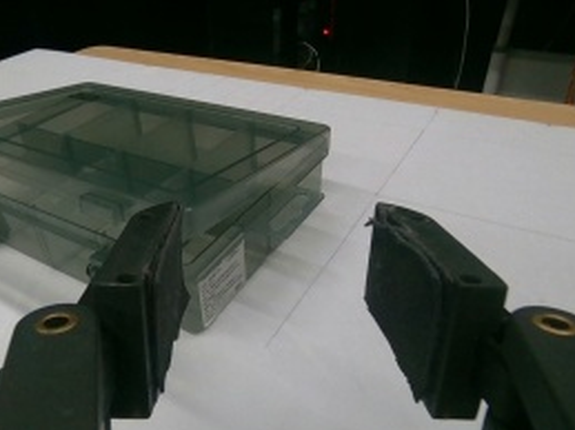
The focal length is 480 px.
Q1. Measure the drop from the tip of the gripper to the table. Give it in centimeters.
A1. about 9.0 cm

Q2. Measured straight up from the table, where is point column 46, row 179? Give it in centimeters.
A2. about 6.1 cm

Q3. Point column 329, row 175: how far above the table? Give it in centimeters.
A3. about 0.0 cm

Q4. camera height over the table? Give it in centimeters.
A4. about 16.2 cm

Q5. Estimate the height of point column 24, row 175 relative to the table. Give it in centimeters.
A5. about 5.9 cm

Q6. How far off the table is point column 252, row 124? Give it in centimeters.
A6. about 4.3 cm

